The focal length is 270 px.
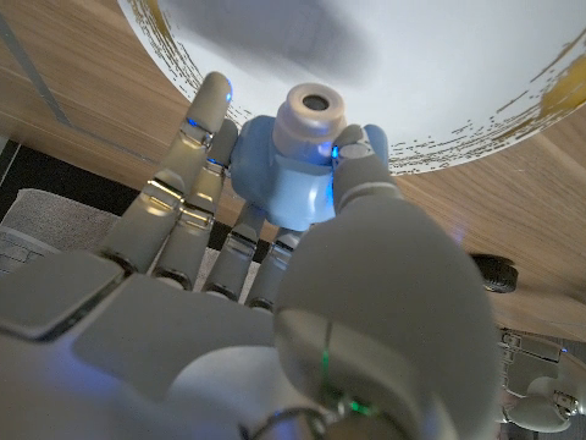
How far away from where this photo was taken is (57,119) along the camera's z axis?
14.29 inches

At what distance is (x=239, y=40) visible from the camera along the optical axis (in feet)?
0.592

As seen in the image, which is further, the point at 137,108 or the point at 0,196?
the point at 0,196

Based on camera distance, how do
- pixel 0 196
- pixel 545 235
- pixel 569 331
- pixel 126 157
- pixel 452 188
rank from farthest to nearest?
pixel 569 331 > pixel 0 196 > pixel 126 157 > pixel 545 235 > pixel 452 188

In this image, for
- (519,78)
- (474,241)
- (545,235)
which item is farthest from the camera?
(474,241)

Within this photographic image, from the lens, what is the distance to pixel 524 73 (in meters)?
0.161

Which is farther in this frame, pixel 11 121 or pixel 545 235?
pixel 11 121

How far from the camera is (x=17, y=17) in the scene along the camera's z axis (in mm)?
206

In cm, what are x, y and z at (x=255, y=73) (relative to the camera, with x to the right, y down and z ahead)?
(-2.9, -10.1, 20.3)

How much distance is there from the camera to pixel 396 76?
0.180m

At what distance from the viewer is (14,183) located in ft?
1.694

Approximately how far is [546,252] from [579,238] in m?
0.052

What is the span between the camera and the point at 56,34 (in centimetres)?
21.4

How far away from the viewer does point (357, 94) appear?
201 millimetres

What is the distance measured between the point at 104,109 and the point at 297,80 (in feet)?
0.844

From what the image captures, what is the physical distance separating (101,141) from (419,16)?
0.441 m

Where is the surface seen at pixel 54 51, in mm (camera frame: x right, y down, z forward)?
(-223, -145, 233)

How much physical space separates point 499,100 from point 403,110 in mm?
52

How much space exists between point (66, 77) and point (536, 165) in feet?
1.436

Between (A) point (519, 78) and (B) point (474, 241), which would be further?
(B) point (474, 241)

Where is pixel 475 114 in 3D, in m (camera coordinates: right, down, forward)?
(0.117, -0.063, 0.191)

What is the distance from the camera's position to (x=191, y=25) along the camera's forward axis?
6.88 inches

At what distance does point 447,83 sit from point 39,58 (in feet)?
1.177
